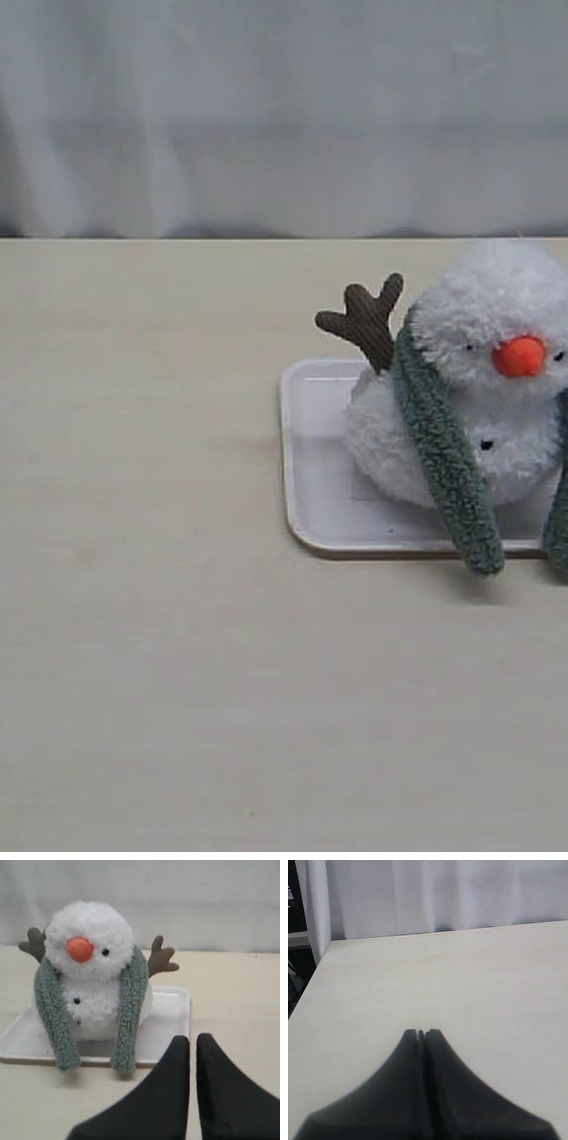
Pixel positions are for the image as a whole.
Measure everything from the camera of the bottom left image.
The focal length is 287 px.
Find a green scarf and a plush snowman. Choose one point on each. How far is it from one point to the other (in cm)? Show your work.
Green scarf: at (131, 1006), depth: about 34.6 cm
Plush snowman: at (95, 997), depth: about 35.1 cm
Offset in the image plane: about 4.5 cm
Depth offset = 35.1 - 34.6 = 0.5 cm
Straight-line distance = sqrt(offset in the image plane^2 + depth offset^2) = sqrt(4.5^2 + 0.5^2) = 4.5 cm
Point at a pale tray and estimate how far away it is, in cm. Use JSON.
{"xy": [169, 1013], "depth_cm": 48.0}
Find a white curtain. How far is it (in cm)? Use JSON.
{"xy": [229, 901], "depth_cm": 64.8}
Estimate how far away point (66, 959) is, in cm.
33.5
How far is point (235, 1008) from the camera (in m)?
0.50
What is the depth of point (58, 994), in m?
0.34
